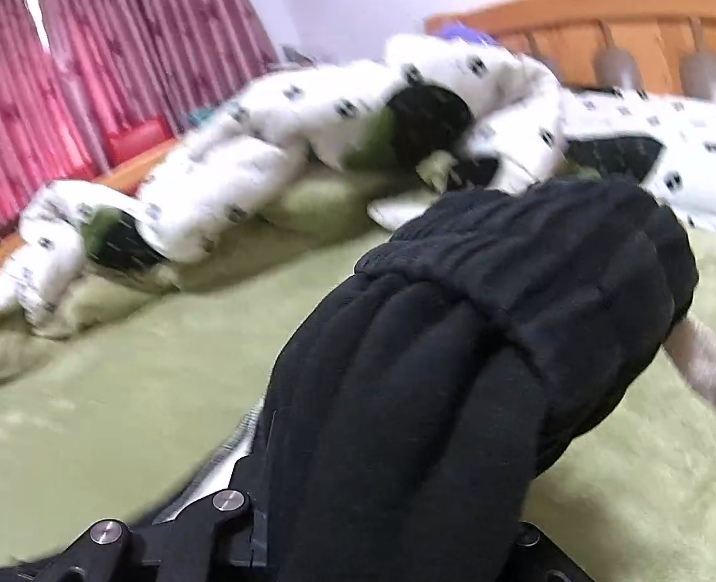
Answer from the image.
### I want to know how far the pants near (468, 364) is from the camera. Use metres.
The camera is 0.075 m from the pants near (468, 364).

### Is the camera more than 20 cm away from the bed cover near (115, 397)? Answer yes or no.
Yes.

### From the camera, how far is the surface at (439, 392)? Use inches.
Its depth is about 2.7 in.

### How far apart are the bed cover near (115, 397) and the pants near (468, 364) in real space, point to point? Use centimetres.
It's about 49.3 cm.

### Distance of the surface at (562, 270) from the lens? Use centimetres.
I'd say 8.3 cm.

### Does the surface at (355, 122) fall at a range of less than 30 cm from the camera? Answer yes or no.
No.

